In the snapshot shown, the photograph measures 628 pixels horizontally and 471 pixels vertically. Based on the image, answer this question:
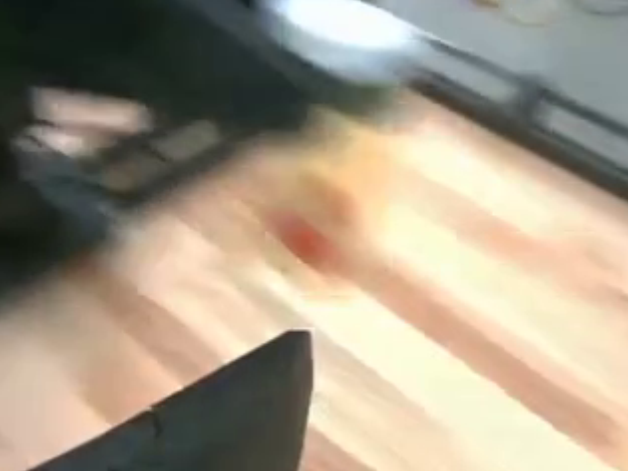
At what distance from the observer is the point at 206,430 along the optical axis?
0.239 feet

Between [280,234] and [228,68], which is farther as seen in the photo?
[280,234]

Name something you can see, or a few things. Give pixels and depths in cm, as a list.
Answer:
- held bottle (335,24): 13.9 cm

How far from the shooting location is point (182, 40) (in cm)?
14.5

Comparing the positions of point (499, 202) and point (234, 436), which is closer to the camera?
point (234, 436)

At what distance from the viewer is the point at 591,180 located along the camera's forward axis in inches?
21.31

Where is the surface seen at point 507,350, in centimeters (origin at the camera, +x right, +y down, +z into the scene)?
(13.0, 7.7, 42.0)

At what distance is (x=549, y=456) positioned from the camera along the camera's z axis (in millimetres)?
363

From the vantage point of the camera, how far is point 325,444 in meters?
0.385

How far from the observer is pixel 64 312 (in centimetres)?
47.3

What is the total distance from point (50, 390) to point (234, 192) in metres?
0.204

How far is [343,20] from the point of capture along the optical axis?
0.465ft

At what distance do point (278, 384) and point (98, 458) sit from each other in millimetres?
27

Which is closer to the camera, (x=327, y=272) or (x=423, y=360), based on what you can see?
(x=423, y=360)

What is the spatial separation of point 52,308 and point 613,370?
1.251 ft

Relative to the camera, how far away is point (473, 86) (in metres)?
0.627

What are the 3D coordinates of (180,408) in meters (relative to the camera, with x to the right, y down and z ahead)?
(-0.015, 0.020, 0.079)
